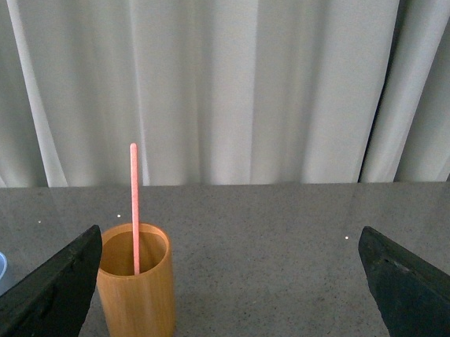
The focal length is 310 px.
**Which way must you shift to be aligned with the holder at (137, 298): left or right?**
Left

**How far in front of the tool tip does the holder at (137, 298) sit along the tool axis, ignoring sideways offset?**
Approximately 4.6 inches

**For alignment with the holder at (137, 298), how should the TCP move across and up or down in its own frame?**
Left: 2.6 inches / down: 7.4 inches

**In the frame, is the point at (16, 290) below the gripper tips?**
Yes

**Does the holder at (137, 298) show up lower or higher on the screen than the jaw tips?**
Lower

